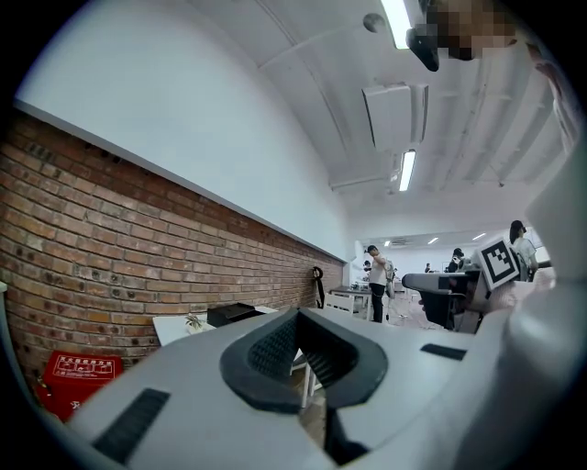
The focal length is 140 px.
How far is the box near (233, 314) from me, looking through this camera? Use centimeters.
approx. 60.8 centimeters
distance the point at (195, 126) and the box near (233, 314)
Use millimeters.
approx. 1031 millimeters
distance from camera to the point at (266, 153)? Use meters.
approx. 1.061 meters
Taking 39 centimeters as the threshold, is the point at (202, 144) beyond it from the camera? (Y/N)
Y
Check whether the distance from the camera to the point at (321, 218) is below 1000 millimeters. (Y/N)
N
